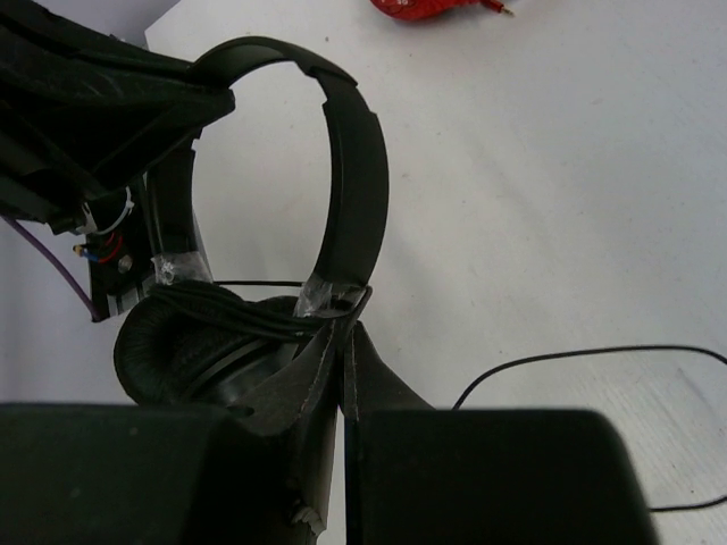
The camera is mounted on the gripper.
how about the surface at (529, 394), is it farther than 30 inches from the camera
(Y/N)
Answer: N
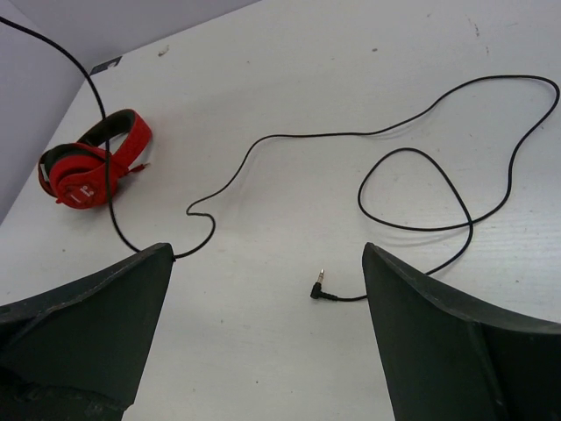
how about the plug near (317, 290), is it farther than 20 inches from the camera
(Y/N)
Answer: N
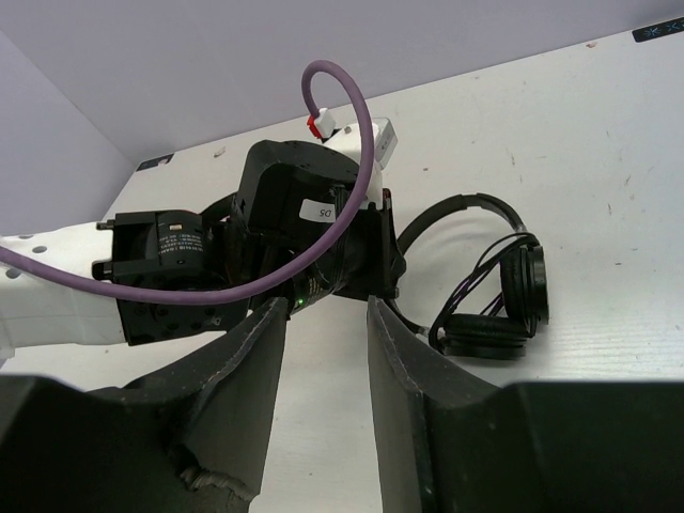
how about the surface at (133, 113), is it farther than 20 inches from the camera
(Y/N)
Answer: Y
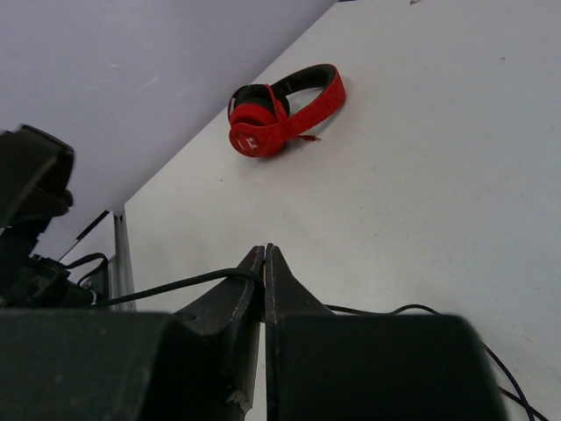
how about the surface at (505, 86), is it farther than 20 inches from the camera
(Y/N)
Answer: N
